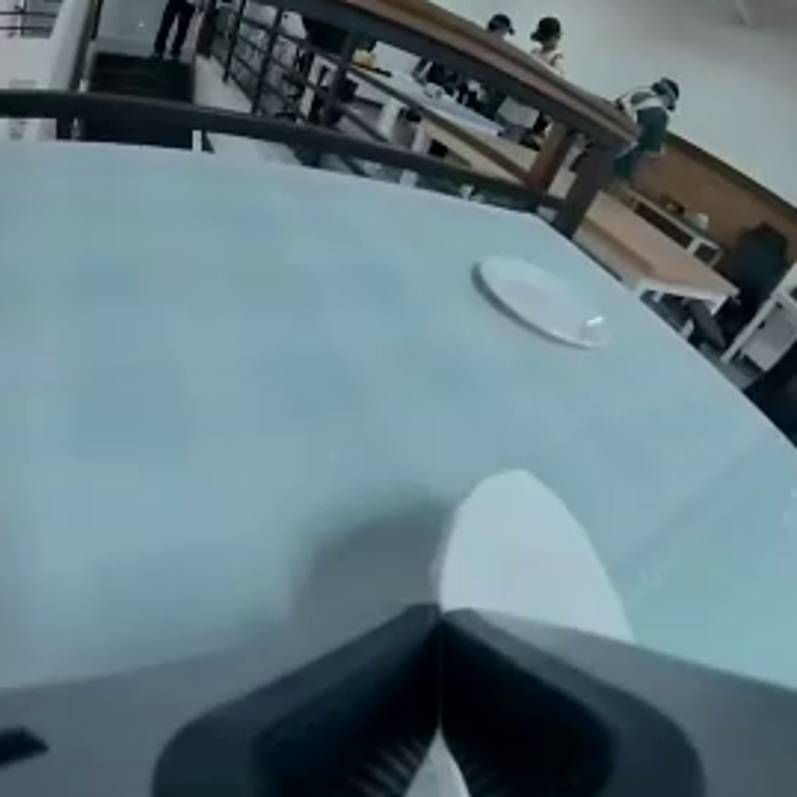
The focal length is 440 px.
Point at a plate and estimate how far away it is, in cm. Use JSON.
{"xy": [537, 297], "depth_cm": 47.7}
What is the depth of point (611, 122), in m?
0.849
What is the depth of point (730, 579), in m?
0.269
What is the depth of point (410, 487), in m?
0.221
